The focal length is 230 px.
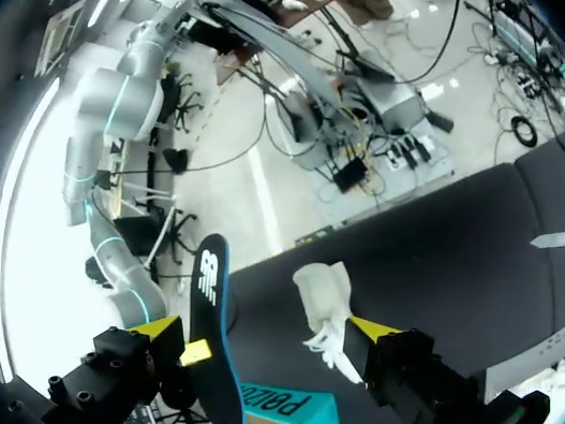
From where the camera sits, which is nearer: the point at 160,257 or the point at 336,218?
the point at 336,218

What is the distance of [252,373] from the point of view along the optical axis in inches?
23.77

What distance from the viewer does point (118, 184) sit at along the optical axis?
2.441 metres

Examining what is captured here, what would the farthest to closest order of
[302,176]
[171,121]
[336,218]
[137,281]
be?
1. [171,121]
2. [302,176]
3. [336,218]
4. [137,281]

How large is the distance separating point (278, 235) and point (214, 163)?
1.161m

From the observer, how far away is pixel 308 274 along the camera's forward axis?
0.443 m

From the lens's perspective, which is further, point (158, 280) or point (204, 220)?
point (158, 280)

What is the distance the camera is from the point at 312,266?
452 millimetres

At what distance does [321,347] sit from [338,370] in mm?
173

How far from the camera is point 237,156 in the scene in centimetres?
195.5

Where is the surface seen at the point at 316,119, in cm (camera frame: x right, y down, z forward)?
(19.5, -51.3, 117.7)

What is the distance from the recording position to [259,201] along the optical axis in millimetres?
1768

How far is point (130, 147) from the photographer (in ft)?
10.513

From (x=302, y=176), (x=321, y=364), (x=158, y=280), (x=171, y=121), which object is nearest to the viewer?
(x=321, y=364)

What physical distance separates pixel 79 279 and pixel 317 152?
3049mm

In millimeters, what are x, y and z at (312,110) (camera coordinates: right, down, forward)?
(183, -602, 1235)

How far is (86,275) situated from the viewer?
6.553 ft

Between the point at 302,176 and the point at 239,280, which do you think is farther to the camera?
the point at 302,176

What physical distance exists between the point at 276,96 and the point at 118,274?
1.111m

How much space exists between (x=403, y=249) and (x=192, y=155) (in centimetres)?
271.1

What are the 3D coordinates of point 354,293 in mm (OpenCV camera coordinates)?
(163, 178, 465)

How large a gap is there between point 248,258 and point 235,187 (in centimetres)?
65.1

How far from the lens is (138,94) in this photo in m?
0.297
